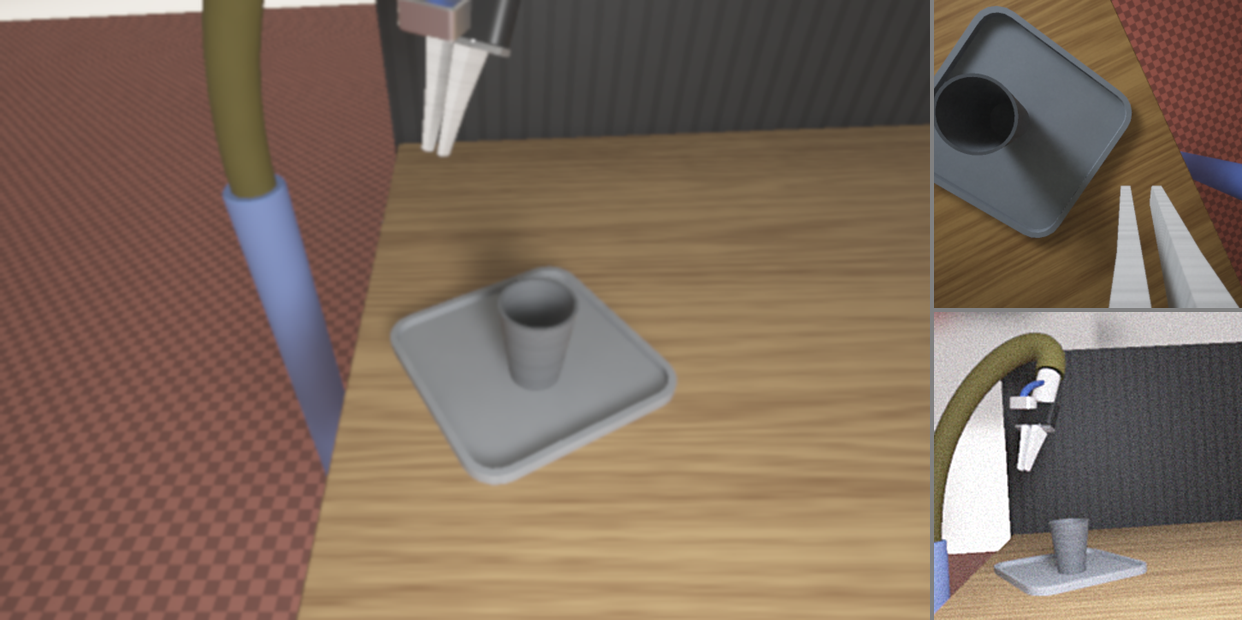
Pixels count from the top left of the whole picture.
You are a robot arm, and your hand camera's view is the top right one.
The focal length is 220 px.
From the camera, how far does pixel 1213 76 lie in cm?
104.7

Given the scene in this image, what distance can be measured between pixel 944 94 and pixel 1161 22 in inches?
43.15

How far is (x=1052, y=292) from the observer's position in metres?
0.33

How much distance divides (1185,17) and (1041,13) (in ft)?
3.33

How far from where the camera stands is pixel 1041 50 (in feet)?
0.95

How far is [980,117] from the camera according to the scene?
0.899 feet

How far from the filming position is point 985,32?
0.942 ft

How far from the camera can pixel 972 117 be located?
260 millimetres

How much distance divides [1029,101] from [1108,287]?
0.930 feet

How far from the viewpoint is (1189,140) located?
3.534ft

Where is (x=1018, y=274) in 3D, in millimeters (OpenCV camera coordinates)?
(-93, 166, 322)

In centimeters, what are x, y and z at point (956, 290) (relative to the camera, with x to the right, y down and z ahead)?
(-17.3, 18.3, 32.3)

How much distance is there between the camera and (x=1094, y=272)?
12.73 inches

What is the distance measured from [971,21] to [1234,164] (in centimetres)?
61.1
